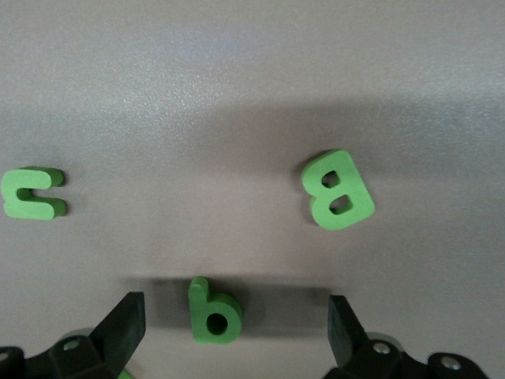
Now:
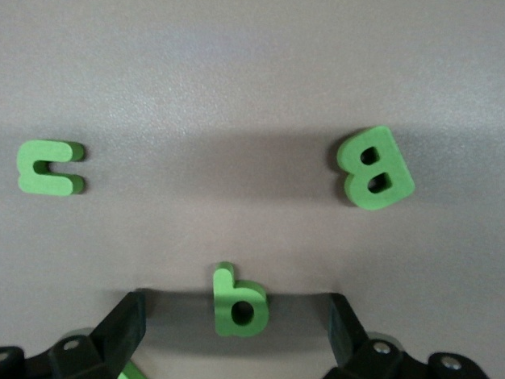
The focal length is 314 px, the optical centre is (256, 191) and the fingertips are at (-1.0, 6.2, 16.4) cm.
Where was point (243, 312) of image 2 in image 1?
[218, 322]
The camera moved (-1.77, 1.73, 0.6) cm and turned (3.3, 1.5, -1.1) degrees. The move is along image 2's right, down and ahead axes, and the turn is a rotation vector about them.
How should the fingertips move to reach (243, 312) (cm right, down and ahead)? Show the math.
In image 1: (218, 322)
Lens distortion: small
Without the rotation = (218, 322) rotated by (-3.3, -1.5, 1.1) degrees = (206, 343)
Disparity in x = 206 - 243 = -37 px
Pixels from centre = 206 - 256 = -50 px
Depth = (focal length * move right - pixels from centre * move ahead) / disparity = (314 * (-1.77) - (-50) * 0.6) / (-37) = (-555.78 - (-30)) / (-37) = -525.78 / (-37) = 14.2 cm
Right of the camera = (x - centre x) * depth / focal length = (243 - 256) * 14.2 / 314 = -0.6 cm
Down from the camera = (y - centre y) * depth / focal length = (312 - 191) * 14.2 / 314 = 5.5 cm
Offset = (right, down, depth) - fingertips = (-0.6, 5.5, 14.2) - (-1.0, 6.2, 16.4) = (0.4, -0.7, -2.2) cm
Is that point where the fingertips would close? yes
